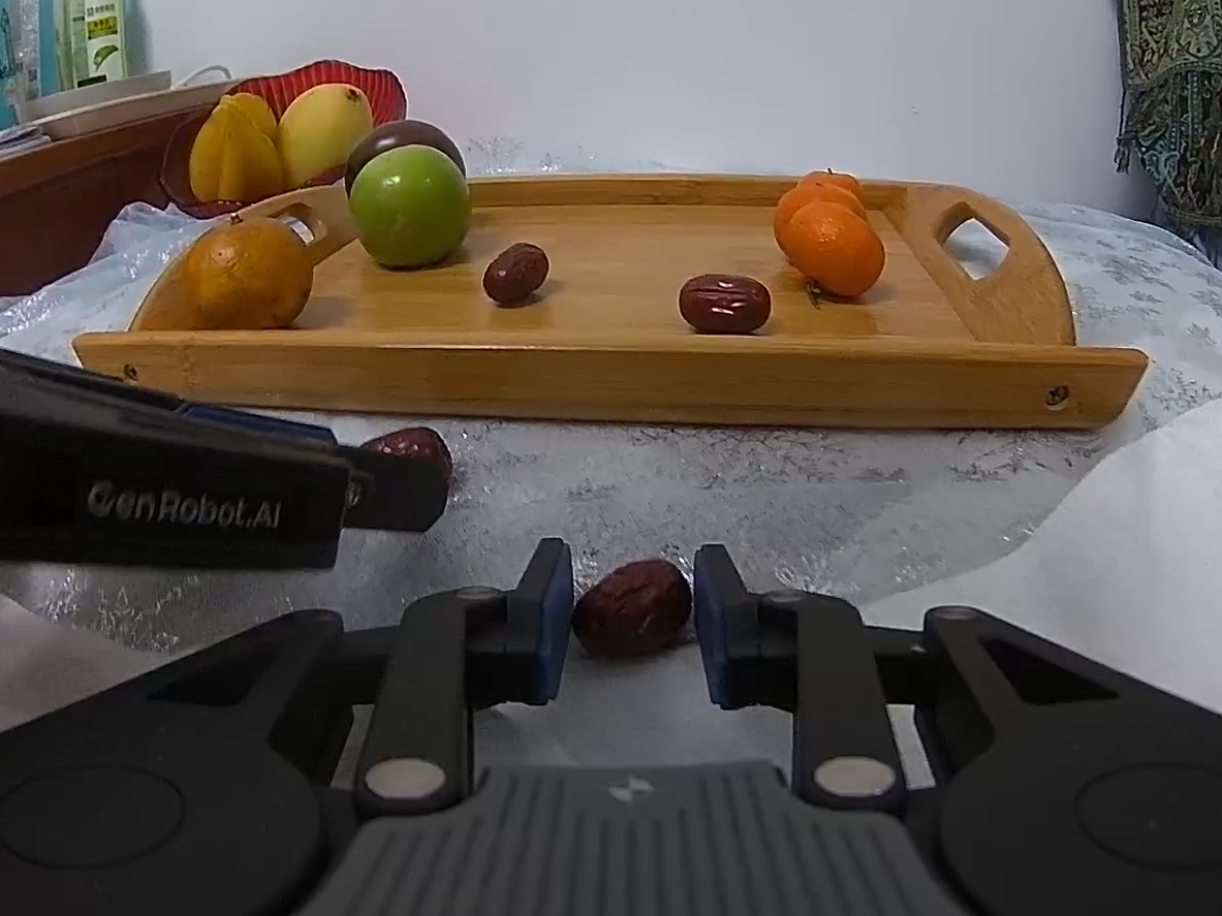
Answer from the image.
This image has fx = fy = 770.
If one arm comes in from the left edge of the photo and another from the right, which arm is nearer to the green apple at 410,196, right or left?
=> left
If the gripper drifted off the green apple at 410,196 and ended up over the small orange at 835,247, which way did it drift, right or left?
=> right
